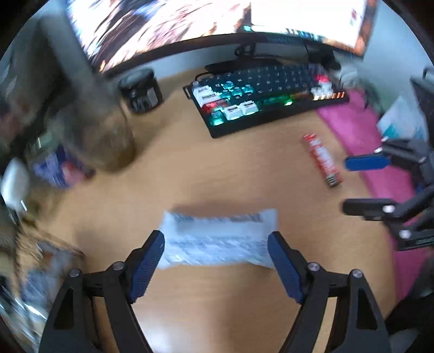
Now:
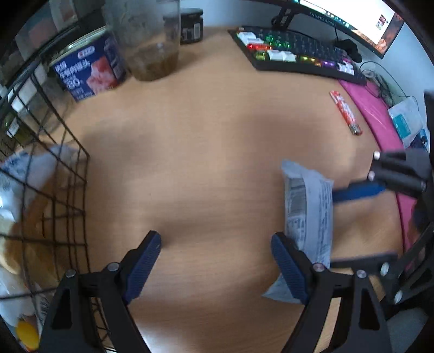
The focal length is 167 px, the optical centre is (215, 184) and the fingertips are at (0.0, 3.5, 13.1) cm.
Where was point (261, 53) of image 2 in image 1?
[217, 115]
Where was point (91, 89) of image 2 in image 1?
[69, 186]
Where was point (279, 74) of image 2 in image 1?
[240, 135]
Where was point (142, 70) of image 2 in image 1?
[104, 167]
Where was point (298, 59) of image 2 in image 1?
[261, 106]
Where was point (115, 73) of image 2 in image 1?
[84, 170]
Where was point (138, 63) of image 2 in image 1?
[98, 162]
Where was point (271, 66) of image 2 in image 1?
[229, 128]
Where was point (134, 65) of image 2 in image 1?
[96, 165]
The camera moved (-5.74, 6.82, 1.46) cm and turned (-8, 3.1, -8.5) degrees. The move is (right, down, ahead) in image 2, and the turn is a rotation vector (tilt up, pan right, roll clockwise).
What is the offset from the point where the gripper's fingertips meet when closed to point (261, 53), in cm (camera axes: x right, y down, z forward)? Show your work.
Match in image 1: (217, 115)
Lens distortion: too large to triangulate
Depth ≈ 17.3 cm
Right of the camera ≈ 6.5 cm
Down from the camera ≈ -18.3 cm
Offset = (right, down, depth) − fingertips = (6.5, -18.3, 17.3) − (0.0, 3.5, 13.1) = (6.5, -21.8, 4.2) cm
Would the fingertips close on that exact spot? no
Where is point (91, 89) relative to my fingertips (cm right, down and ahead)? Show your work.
Match in image 1: (69, 186)
Lens distortion: too large to triangulate
Depth ≈ 15.0 cm
Right of the camera ≈ -16.7 cm
Down from the camera ≈ -12.8 cm
Offset = (right, down, depth) − fingertips = (-16.7, -12.8, 15.0) − (0.0, 3.5, 13.1) = (-16.7, -16.3, 1.9) cm
Would the fingertips close on that exact spot? no
